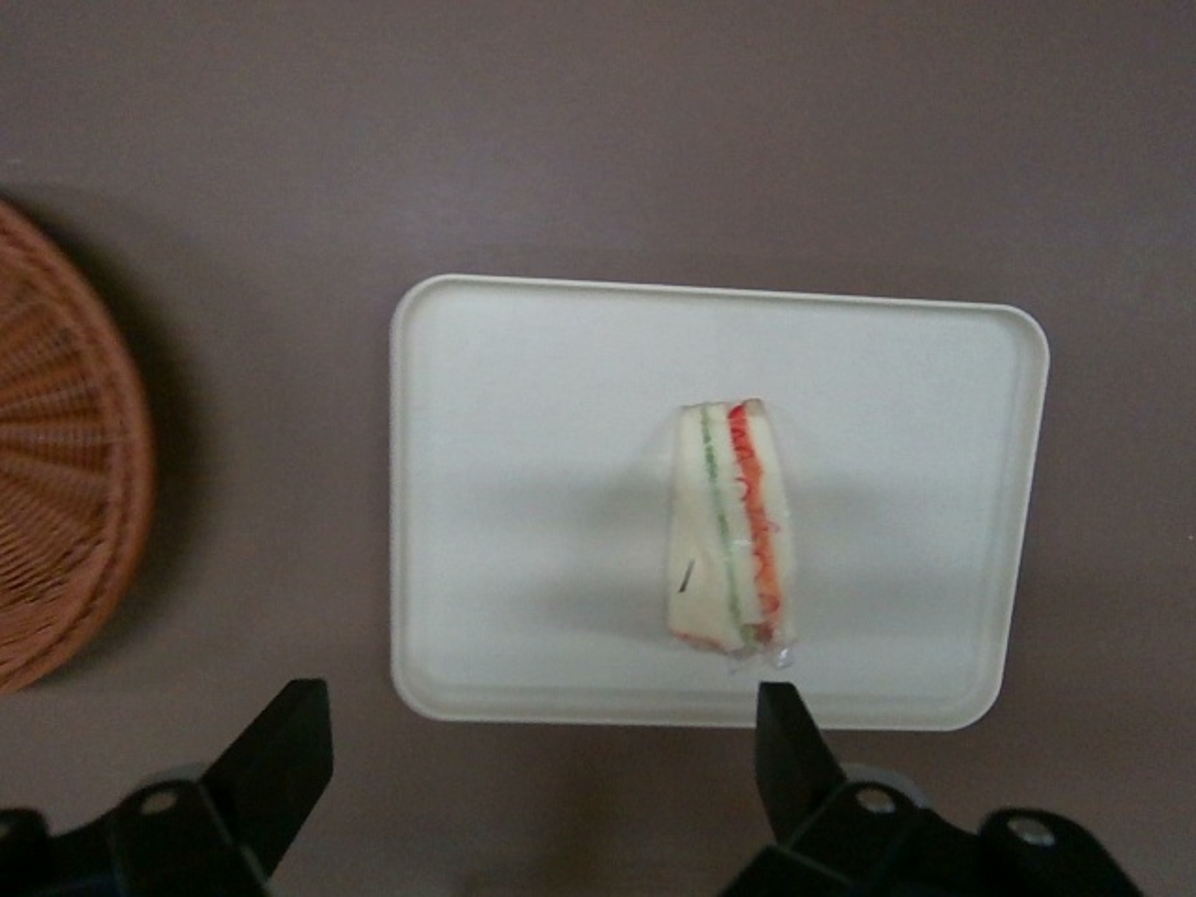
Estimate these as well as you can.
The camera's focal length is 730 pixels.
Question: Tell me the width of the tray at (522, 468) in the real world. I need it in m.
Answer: 0.269 m

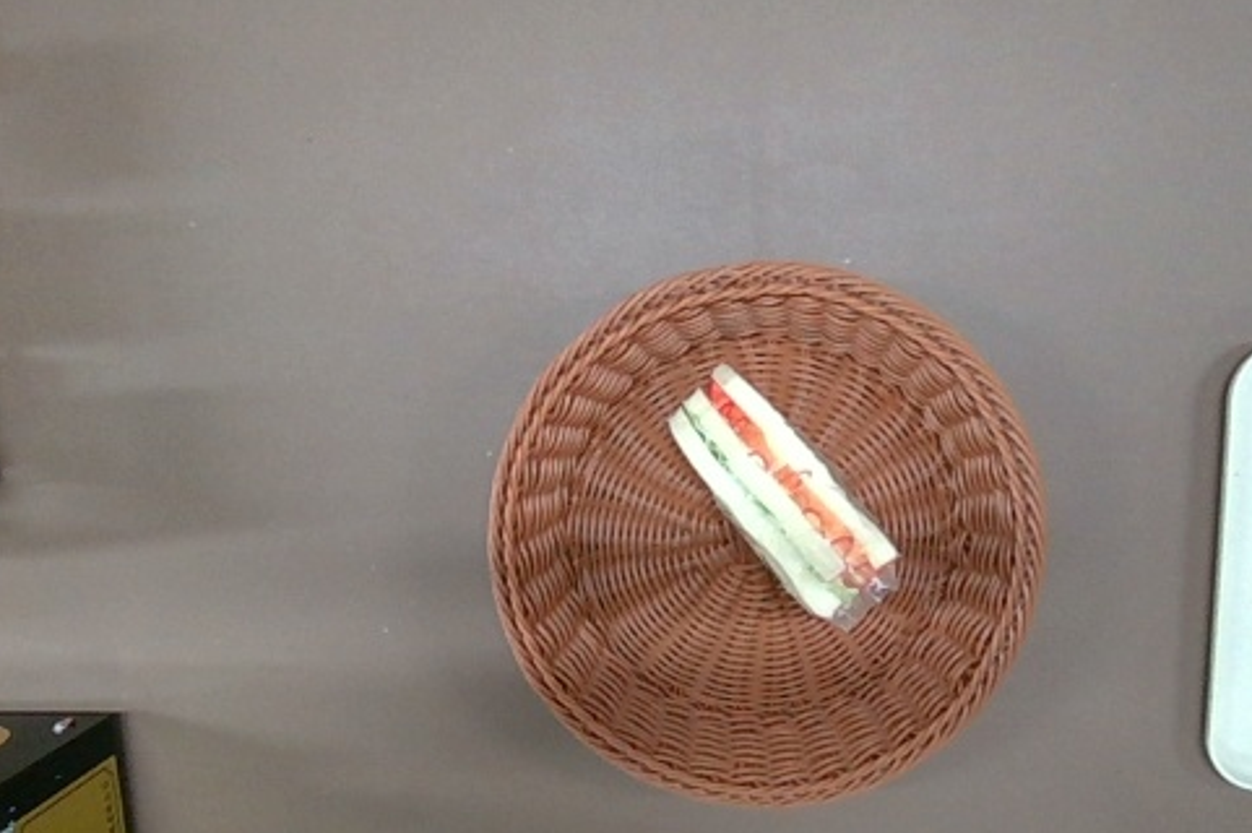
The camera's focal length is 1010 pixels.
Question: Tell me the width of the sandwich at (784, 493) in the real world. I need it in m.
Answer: 0.050 m

